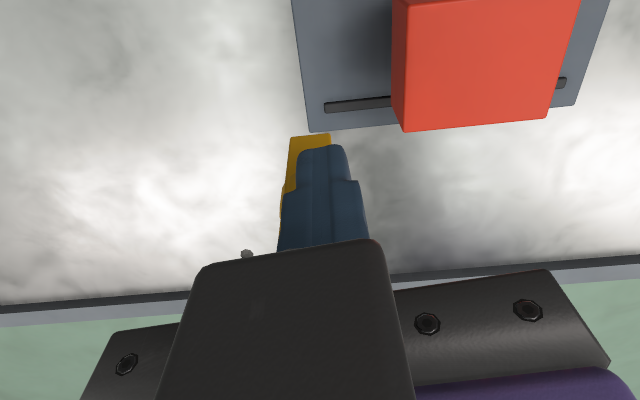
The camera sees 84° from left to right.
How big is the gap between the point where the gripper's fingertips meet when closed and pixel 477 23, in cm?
11.9

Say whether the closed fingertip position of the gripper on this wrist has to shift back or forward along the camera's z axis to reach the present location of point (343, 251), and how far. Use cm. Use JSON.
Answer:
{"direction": "back", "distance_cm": 10.3}

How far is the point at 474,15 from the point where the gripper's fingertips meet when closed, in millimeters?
119

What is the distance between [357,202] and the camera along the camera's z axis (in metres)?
0.114

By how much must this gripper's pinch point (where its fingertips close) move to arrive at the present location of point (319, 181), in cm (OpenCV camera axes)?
(-0.3, 0.5, -2.9)

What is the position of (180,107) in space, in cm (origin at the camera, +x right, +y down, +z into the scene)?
(-12.8, -8.5, 32.7)

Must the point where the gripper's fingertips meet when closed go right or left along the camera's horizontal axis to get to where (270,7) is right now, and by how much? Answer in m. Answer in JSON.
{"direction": "left", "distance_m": 0.041}

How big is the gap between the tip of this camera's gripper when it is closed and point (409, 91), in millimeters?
90

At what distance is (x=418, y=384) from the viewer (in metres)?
0.058

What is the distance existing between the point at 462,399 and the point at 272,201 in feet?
1.149

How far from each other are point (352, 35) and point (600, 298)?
7.867 feet

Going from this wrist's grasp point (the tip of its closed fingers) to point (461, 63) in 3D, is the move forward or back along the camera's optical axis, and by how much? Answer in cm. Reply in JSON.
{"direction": "forward", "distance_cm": 4.3}

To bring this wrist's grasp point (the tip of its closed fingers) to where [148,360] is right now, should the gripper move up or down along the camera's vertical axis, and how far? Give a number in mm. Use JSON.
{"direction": "down", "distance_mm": 45}

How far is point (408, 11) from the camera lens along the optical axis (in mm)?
185

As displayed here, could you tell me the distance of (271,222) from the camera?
414 millimetres

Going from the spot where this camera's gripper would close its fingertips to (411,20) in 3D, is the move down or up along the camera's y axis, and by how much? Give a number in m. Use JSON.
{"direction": "up", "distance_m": 0.083}

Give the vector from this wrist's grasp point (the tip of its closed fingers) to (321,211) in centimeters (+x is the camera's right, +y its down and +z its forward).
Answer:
(-0.2, 1.6, -4.3)

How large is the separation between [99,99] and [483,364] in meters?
0.367

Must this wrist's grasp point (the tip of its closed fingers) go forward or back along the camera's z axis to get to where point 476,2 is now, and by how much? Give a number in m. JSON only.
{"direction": "forward", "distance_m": 0.025}

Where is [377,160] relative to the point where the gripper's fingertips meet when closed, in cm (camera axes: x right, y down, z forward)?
(5.6, -2.9, 20.6)
